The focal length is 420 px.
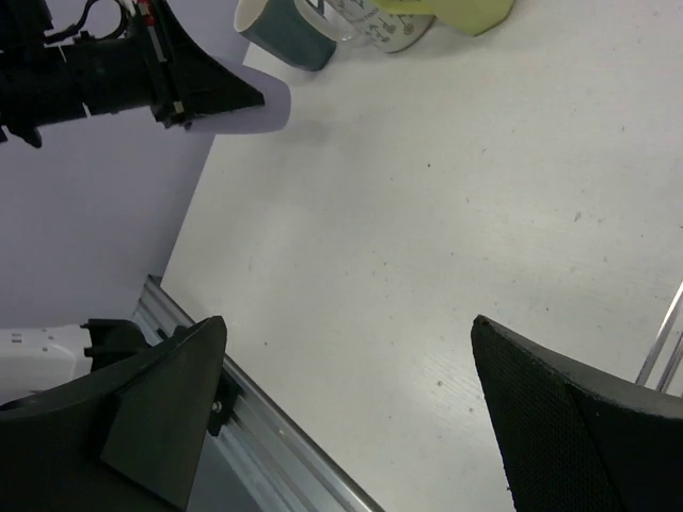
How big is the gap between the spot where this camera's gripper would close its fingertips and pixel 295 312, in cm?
33.7

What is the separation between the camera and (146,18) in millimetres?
340

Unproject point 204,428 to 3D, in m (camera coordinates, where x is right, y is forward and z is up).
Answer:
(-0.044, 0.127, -0.050)

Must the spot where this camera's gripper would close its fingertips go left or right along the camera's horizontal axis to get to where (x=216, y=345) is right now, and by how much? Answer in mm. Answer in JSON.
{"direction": "left", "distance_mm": 42}

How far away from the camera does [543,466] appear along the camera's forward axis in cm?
9.3

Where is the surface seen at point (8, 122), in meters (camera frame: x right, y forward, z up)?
(-0.265, 0.322, 0.109)

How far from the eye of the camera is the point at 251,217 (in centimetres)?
59.4

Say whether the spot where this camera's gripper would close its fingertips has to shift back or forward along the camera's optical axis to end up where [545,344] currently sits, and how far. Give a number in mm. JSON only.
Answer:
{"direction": "forward", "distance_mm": 135}

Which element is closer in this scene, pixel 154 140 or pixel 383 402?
pixel 383 402

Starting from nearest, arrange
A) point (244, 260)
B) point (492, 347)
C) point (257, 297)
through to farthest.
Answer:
point (492, 347) → point (257, 297) → point (244, 260)

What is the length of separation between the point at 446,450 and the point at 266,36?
0.479 metres

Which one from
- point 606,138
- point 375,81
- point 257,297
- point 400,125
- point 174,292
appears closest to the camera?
point 606,138

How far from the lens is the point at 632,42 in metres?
0.291

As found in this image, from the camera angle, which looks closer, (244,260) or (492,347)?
(492,347)

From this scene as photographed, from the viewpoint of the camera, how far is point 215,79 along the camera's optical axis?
0.381m

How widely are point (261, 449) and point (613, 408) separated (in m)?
0.454

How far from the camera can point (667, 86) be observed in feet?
0.885

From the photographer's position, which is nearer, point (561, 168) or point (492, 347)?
point (492, 347)

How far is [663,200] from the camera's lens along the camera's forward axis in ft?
0.843

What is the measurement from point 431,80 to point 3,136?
375 millimetres

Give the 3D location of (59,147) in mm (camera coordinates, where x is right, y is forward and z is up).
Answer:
(-453, 646, 179)

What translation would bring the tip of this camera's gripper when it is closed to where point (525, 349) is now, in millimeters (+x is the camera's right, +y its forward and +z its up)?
(46, -44, -4)

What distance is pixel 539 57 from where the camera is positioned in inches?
13.35

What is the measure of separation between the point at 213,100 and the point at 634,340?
381 mm

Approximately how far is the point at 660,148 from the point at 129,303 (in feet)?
2.678

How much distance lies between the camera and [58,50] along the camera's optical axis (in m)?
0.322

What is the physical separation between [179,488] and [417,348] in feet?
0.876
